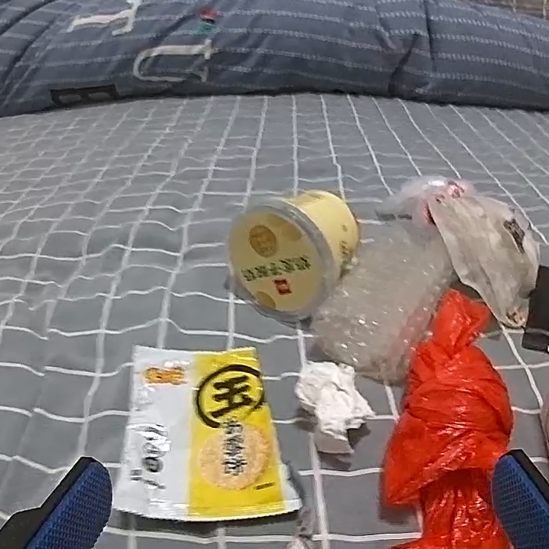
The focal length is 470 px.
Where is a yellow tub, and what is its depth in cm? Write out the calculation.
Pixel: (293, 257)
Endpoints: (244, 208), (338, 282)
Span in pixels = √((338 − 244)² + (282 − 208)²) = 120 px
Actual span ≈ 8.0 cm
Depth = focal length × actual span ÷ span in pixels = 470 × 8.0 ÷ 120 = 31.3 cm
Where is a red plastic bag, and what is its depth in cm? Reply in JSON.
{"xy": [446, 460], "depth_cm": 20.0}
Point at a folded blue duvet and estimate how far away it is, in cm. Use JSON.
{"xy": [266, 39], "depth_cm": 70.6}
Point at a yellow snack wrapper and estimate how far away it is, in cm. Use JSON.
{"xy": [205, 437], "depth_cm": 24.7}
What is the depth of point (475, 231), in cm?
32.0
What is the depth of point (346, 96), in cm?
78.6
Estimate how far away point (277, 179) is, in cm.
50.6
